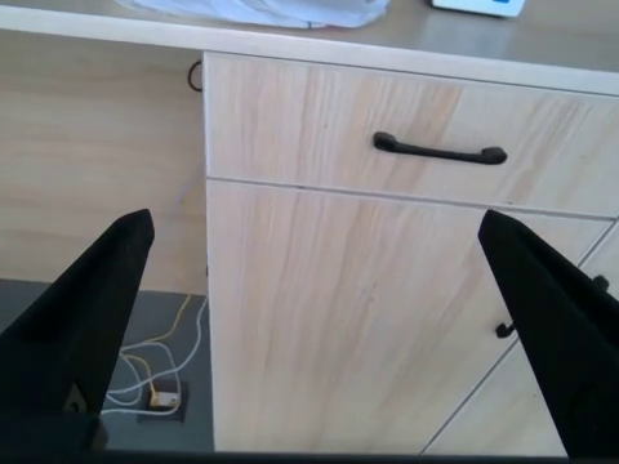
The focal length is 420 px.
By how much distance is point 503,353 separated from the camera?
0.671 m

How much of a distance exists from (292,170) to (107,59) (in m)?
0.629

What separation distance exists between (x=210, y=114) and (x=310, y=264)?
0.726 feet

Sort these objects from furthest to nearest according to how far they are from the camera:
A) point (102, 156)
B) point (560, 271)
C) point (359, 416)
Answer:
1. point (102, 156)
2. point (359, 416)
3. point (560, 271)

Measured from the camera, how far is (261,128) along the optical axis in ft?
1.324

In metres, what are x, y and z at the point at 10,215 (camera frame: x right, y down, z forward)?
(-0.786, -0.043, 1.093)

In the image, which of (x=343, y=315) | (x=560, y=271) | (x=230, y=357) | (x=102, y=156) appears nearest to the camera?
(x=560, y=271)

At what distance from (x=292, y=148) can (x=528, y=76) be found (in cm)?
21.2

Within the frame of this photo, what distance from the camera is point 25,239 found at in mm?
1147

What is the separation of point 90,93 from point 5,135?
9.72 inches

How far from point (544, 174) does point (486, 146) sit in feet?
0.248

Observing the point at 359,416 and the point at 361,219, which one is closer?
the point at 361,219

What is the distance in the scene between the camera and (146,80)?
0.873 m

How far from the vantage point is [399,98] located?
387mm

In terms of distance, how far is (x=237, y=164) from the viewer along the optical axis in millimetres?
429

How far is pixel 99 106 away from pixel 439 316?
2.616ft

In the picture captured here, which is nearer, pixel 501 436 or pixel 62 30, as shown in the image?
pixel 62 30

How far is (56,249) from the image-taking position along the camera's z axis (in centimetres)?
117.7

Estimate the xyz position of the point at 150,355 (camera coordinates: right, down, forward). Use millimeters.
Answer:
(-432, 334, 1142)

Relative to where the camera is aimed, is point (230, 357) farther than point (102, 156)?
No

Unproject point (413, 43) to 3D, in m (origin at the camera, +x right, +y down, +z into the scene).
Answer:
(0.087, -0.159, 0.369)

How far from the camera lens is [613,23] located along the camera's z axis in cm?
51.8

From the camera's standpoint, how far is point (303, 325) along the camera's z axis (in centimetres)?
61.5
